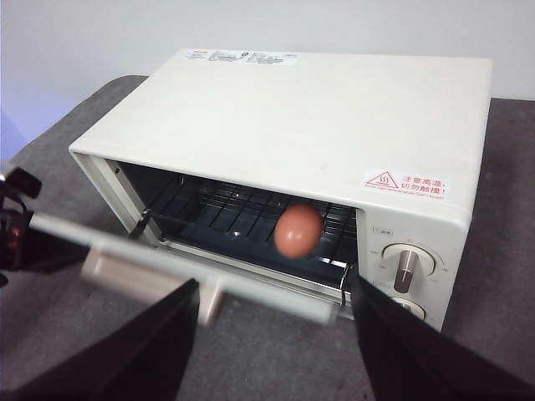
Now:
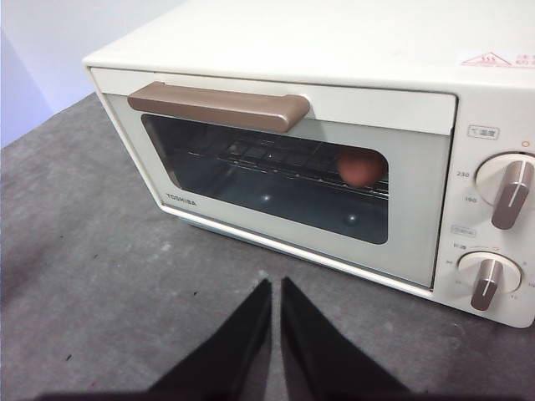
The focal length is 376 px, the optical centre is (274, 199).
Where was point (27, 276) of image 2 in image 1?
[28, 317]
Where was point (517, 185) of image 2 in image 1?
[405, 271]
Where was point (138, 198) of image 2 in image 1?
[120, 235]
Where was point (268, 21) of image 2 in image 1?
[226, 111]
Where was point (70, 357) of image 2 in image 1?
hidden
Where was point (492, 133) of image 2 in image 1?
[388, 232]
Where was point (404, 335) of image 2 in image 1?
[349, 351]
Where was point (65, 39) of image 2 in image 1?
[26, 60]
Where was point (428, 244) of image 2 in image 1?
hidden
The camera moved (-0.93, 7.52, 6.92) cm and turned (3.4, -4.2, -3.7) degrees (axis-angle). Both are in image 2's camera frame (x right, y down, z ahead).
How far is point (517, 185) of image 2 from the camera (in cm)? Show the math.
Same point in image 1: (405, 271)
Lens distortion: small
With the camera's turn undone = (405, 271) rotated by (-3.4, 4.2, 3.7) degrees = (433, 306)
Disparity in y = 306 - 185 = 121 px
Pixels from centre = 306 - 199 = 107 px
Depth = (focal length * move down - pixels from centre * move ahead) / disparity = (376 * 7.52 - 107 * 6.92) / 121 = (2827.52 - 740.44) / 121 = 2087.08 / 121 = 17.2 cm
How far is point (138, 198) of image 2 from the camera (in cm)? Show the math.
Same point in image 1: (120, 235)
Lens distortion: small
With the camera's turn undone = (120, 235) rotated by (-3.4, 4.2, 3.7) degrees = (148, 247)
Disparity in y = 247 - 198 = 49 px
Pixels from centre = 247 - 199 = 48 px
Depth = (focal length * move down - pixels from centre * move ahead) / disparity = (376 * 7.52 - 48 * 6.92) / 49 = (2827.52 - 332.16) / 49 = 2495.36 / 49 = 50.9 cm
